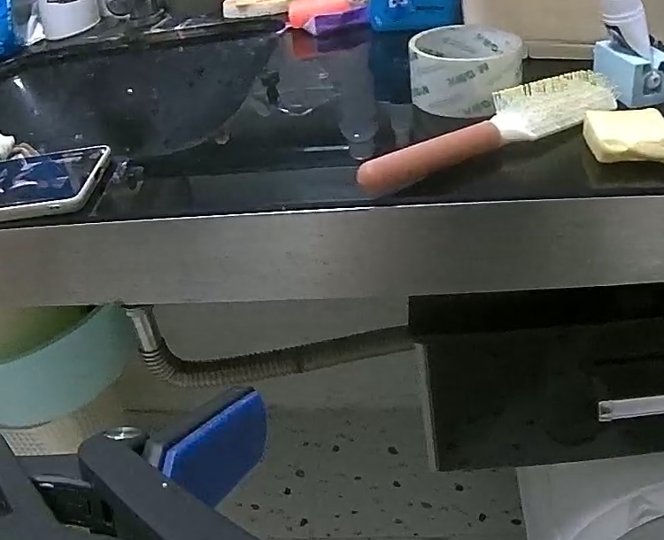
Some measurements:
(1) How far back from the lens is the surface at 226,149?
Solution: 19.9 in.
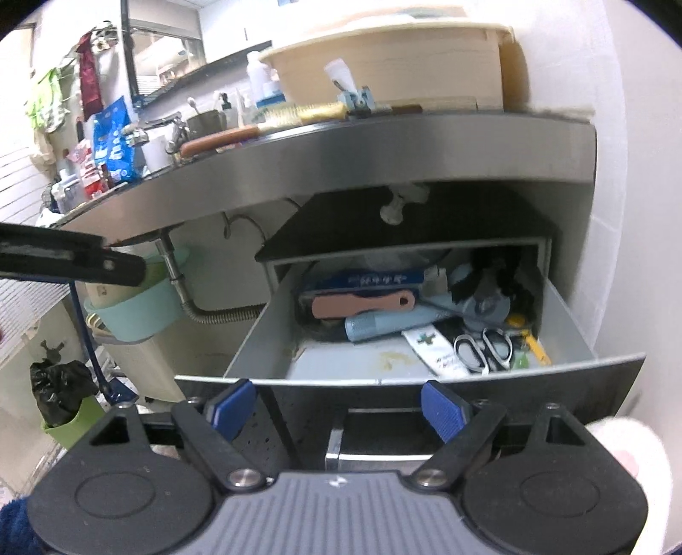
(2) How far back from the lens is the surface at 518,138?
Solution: 10.1 in.
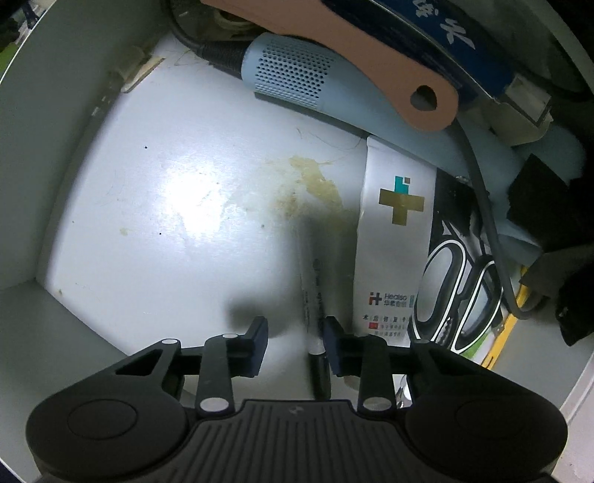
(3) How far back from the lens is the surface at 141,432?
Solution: 1.7 in.
